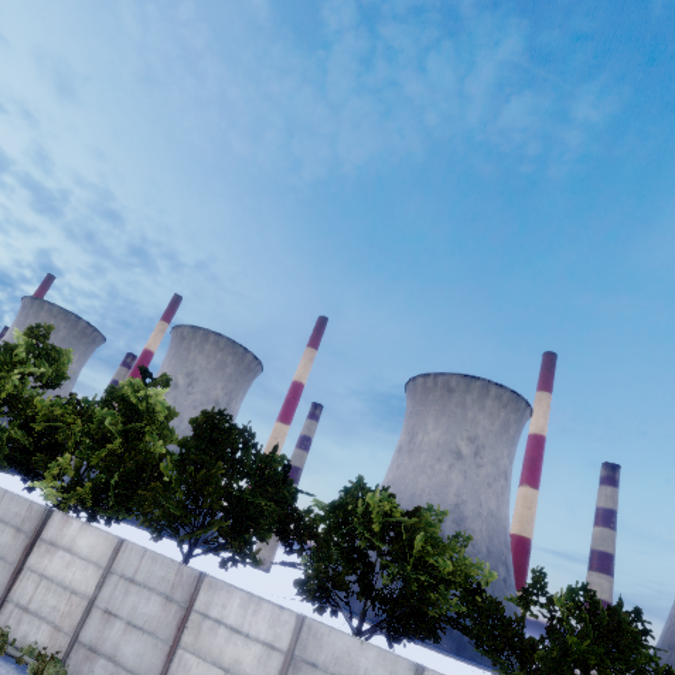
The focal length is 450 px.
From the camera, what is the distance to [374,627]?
15508 millimetres

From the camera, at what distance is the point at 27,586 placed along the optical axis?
12.7 m

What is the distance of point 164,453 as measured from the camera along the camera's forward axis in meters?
19.6

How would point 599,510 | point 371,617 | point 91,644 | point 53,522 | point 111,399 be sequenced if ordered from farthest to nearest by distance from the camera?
point 599,510
point 371,617
point 111,399
point 53,522
point 91,644

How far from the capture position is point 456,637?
58.6m

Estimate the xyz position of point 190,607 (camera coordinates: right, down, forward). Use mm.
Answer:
(-4000, 7388, 11418)

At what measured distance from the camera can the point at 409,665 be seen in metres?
9.91

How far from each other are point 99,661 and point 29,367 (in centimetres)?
1654

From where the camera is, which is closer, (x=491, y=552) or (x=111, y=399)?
(x=111, y=399)

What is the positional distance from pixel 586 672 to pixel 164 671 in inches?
433

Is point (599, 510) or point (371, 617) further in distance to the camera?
point (599, 510)

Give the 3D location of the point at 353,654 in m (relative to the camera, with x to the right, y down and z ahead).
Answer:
(0.36, 7.65, 10.22)

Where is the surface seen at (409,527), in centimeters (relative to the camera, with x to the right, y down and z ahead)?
(250, 679, 1556)

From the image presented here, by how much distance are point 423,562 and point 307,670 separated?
6.64 meters

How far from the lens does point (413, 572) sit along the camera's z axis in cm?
1528

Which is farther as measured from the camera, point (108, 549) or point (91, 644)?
point (108, 549)

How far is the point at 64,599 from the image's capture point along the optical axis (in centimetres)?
1224

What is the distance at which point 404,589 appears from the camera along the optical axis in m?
15.5

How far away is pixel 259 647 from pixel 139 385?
41.2 ft

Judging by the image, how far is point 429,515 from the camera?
690 inches

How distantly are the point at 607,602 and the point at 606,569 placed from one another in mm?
4930

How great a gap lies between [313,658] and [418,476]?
70451 mm

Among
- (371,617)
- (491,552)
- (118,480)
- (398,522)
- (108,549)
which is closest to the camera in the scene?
(108,549)
